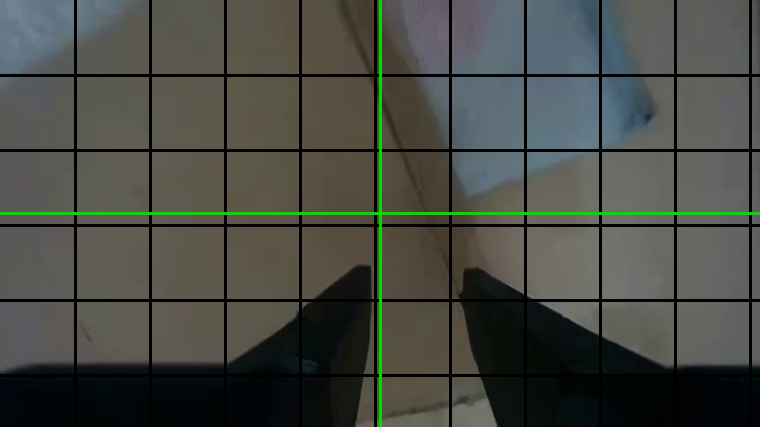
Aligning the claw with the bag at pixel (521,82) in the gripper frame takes 8.8 cm right and 5.2 cm up.
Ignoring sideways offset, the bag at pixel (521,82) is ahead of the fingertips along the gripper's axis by 19.4 cm.
